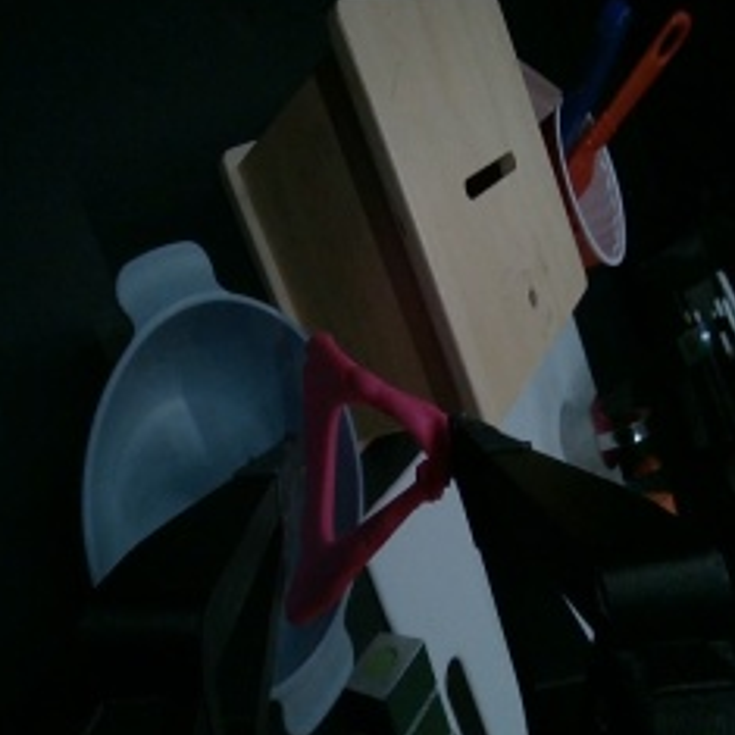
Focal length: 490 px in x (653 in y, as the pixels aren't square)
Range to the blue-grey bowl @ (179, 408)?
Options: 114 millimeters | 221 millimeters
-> 221 millimeters
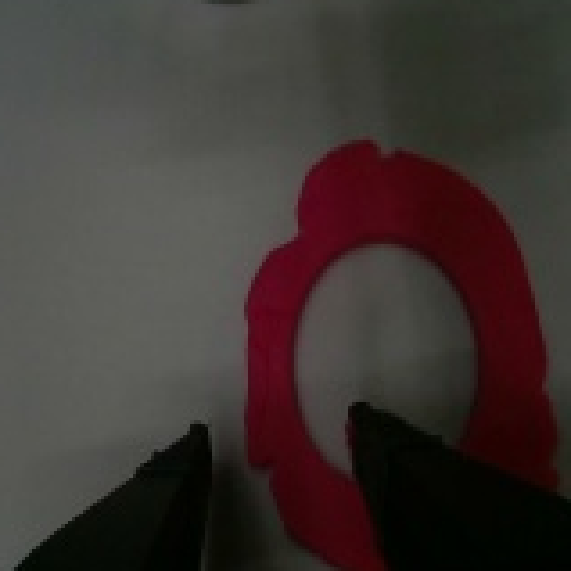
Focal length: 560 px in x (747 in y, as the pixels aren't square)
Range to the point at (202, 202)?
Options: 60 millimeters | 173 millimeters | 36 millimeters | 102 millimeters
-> 173 millimeters
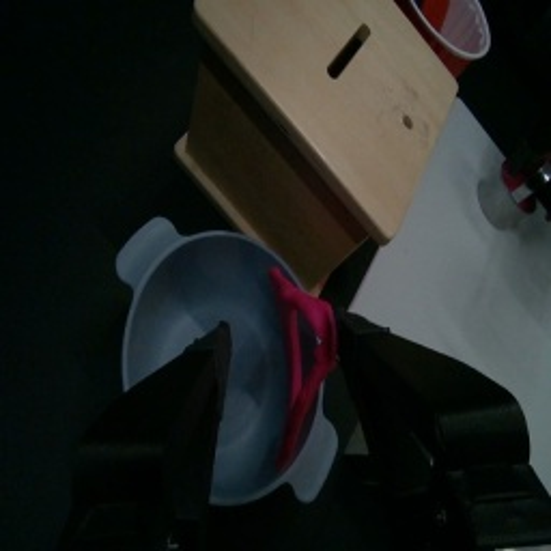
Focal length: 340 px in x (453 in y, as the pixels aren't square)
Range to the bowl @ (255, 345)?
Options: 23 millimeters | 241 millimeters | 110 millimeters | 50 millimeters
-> 241 millimeters
